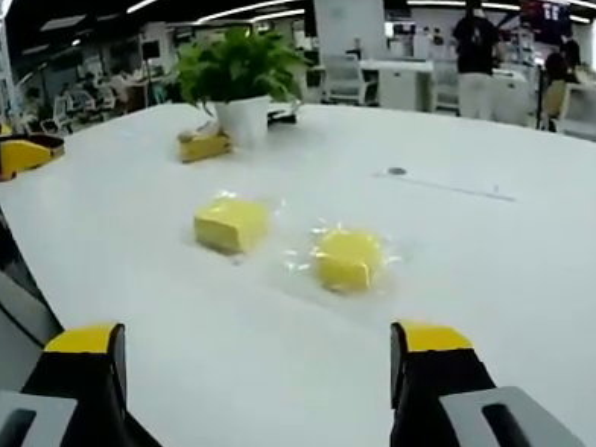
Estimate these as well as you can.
Operator: Is the square yellow block at column 230, row 225 small enough across to fit between gripper fingers set to 45 mm?
A. No B. Yes
Robot: A.
Operator: If the potted plant were pushed to the square yellow block at column 230, row 225, would it move closer to the viewer or farther from the viewer?
A. closer B. farther
Robot: A.
Operator: Picture-wise, is the potted plant up or down from the square yellow block at column 230, row 225?
A. down B. up
Robot: B.
